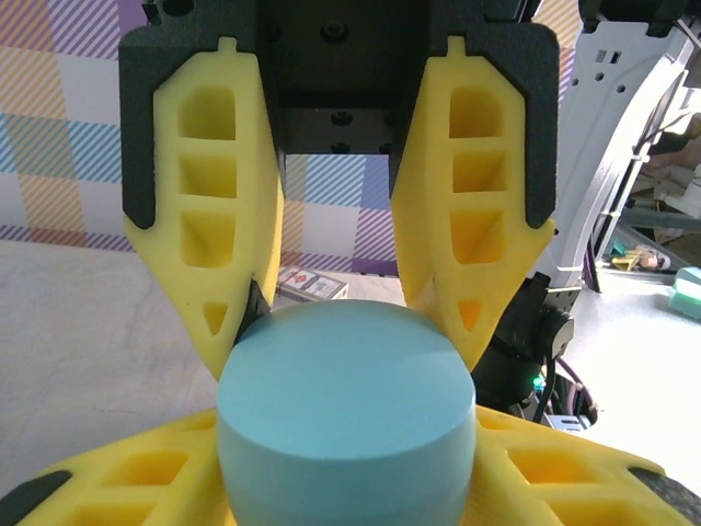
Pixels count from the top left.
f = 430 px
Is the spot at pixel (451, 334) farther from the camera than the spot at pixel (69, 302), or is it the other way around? The spot at pixel (69, 302)
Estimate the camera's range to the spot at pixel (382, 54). Around 10.6cm
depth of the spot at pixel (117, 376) Around 40.6cm
